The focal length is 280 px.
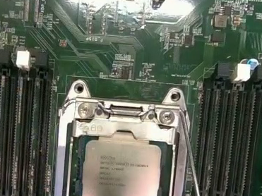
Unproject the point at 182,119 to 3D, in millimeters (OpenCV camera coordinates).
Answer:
(29, 13, 167)

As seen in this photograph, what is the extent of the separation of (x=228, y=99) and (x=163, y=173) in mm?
56

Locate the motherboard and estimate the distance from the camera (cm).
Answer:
(116, 31), 16.7 cm

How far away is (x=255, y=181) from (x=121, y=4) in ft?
0.420

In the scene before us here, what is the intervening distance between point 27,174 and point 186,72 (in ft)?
0.368

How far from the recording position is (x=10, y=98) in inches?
6.21

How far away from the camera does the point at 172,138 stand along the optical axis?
16.4cm

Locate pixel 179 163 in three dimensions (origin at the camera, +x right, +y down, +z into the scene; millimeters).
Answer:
(28, 39, 167)

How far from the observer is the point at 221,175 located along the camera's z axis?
0.557ft

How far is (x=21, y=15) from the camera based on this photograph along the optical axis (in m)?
0.161

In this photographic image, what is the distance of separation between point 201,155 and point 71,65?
0.093 metres

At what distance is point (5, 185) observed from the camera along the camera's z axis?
0.157 metres

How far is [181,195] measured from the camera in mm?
168

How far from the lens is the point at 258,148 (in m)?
0.168

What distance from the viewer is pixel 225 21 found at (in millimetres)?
171
